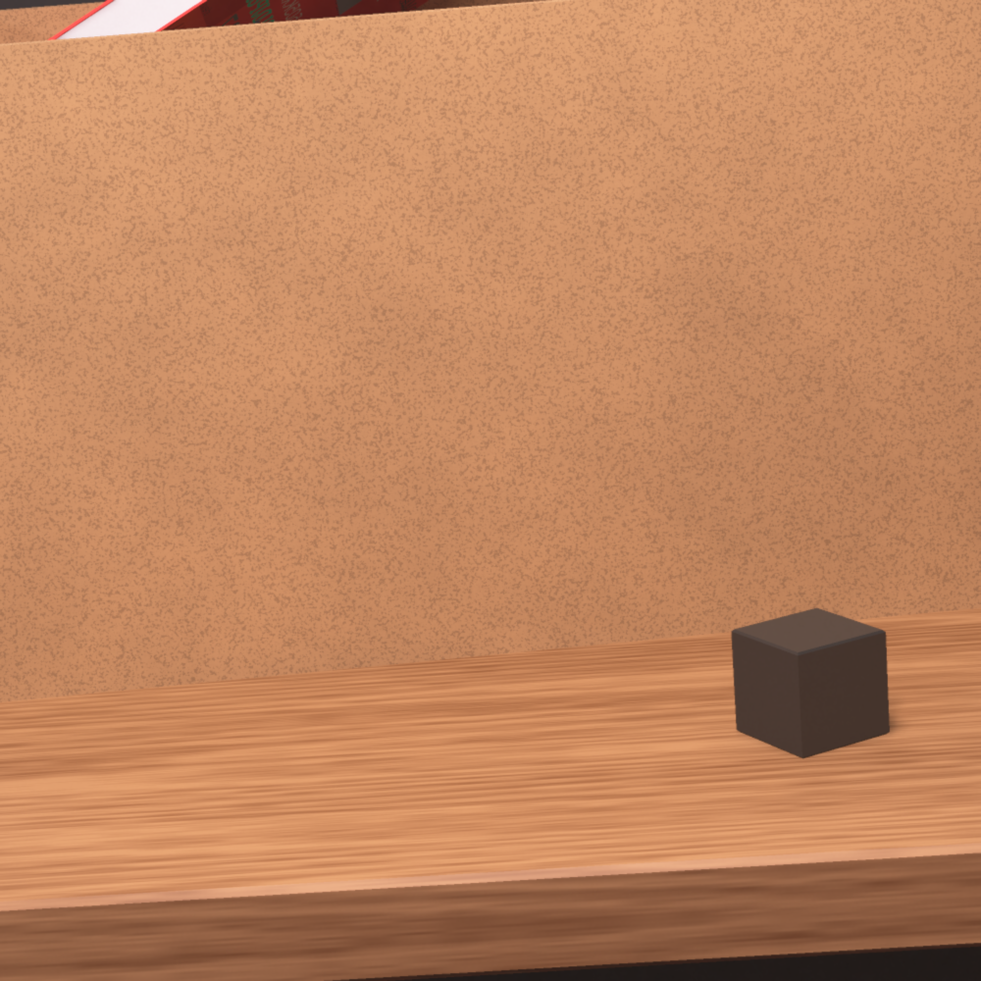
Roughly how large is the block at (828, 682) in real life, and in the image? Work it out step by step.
Real size ≈ 4.7 cm
Opposite edges: (734, 687), (886, 679)
Apparent size = √((886 − 734)² + (687 − 679)²) = 152 px
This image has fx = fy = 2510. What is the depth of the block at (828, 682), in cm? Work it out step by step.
Distance = focal length × real size / apparent size = 2510 × 4.7 / 152 = 77.6 cm
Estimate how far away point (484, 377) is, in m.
0.847
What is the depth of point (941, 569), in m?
0.877
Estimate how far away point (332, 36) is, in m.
0.817
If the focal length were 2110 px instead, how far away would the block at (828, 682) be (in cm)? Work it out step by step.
Distance = focal length × real size / apparent size = 2110 × 4.7 / 152 = 65.2 cm
